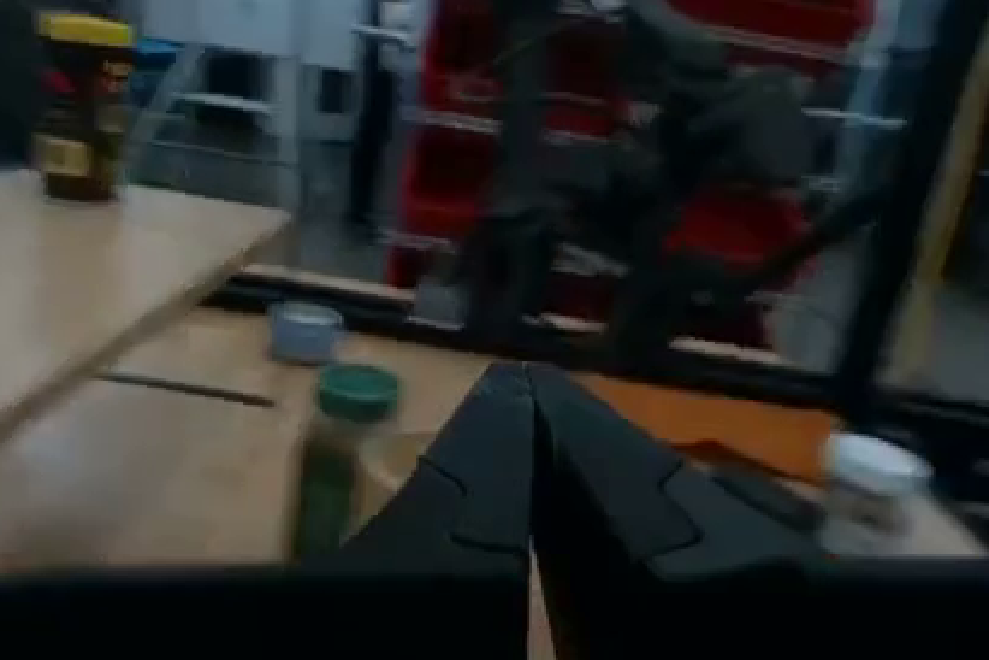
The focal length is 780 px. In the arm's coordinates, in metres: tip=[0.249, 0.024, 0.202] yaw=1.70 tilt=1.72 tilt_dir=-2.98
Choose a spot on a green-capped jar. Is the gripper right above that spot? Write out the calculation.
Green-capped jar: at (328, 454)
Going straight down, the gripper lands: below the picture
Error right in the picture ≈ -0.052 m
Error up in the picture ≈ 0.251 m
Picture right, in the arm's axes = (cos(yaw), sin(yaw)) = (cos(1.70), sin(1.70)) = (-0.129, 0.992)
Picture up, in the arm's axes = (-sin(yaw), cos(yaw)) = (-0.992, -0.129)
Move = error right × picture right + error up × picture up = -0.052 × (-0.129, 0.992) + 0.251 × (-0.992, -0.129) = (-0.242, -0.084) m
Goal = tip + move = (0.249, 0.024) + (-0.242, -0.084) = (0.007, -0.060) m
Length of the move = √((-0.242)² + (-0.084)²) = 0.256 m
Lined up (within 0.02 m)? 0.256 ≥ 0.02, so no
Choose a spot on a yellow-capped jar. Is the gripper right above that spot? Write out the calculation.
Yellow-capped jar: at (80, 107)
Going straight down, the gripper lands: below the picture
Error right in the picture ≈ -0.244 m
Error up in the picture ≈ 0.372 m
Picture right, in the arm's axes = (cos(yaw), sin(yaw)) = (cos(1.70), sin(1.70)) = (-0.129, 0.992)
Picture up, in the arm's axes = (-sin(yaw), cos(yaw)) = (-0.992, -0.129)
Move = error right × picture right + error up × picture up = -0.244 × (-0.129, 0.992) + 0.372 × (-0.992, -0.129) = (-0.338, -0.290) m
Goal = tip + move = (0.249, 0.024) + (-0.338, -0.290) = (-0.089, -0.266) m
Length of the move = √((-0.338)² + (-0.290)²) = 0.445 m
Lined up (within 0.02 m)? 0.445 ≥ 0.02, so no
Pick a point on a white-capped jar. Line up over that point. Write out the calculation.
White-capped jar: at (869, 490)
Going straight down, the gripper lands: below the picture
Error right in the picture ≈ 0.218 m
Error up in the picture ≈ 0.260 m
Picture right, in the arm's axes = (cos(yaw), sin(yaw)) = (cos(1.70), sin(1.70)) = (-0.129, 0.992)
Picture up, in the arm's axes = (-sin(yaw), cos(yaw)) = (-0.992, -0.129)
Move = error right × picture right + error up × picture up = 0.218 × (-0.129, 0.992) + 0.260 × (-0.992, -0.129) = (-0.286, 0.183) m
Goal = tip + move = (0.249, 0.024) + (-0.286, 0.183) = (-0.037, 0.207) m
Length of the move = √((-0.286)² + 0.183²) = 0.340 m
Lined up already (within 0.02 m)? 0.340 ≥ 0.02, so no
